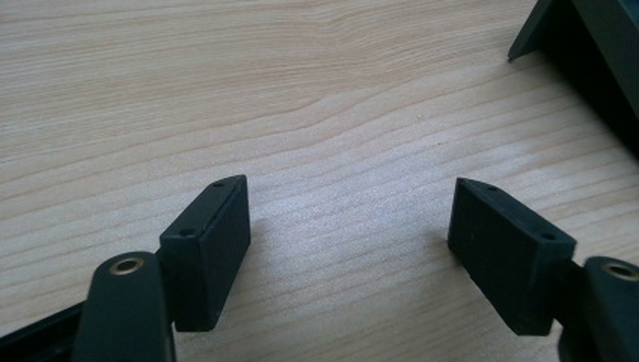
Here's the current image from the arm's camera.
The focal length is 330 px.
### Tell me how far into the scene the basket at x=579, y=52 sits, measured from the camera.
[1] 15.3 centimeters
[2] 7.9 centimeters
1

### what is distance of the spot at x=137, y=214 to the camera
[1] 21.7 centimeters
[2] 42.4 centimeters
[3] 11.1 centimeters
3

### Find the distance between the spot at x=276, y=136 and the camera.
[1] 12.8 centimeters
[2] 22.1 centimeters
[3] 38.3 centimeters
1

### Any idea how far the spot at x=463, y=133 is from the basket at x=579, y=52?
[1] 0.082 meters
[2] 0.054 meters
1

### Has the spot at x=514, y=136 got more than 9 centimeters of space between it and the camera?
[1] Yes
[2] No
1

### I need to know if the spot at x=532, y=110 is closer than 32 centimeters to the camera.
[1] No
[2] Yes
2

